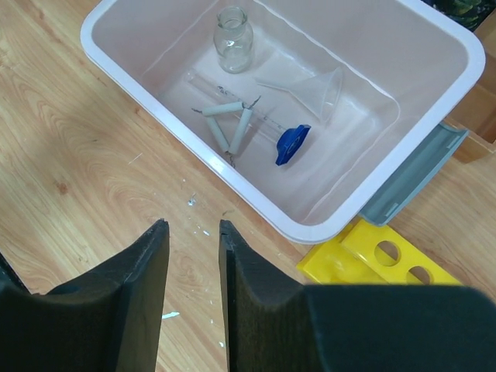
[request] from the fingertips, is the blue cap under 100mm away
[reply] No
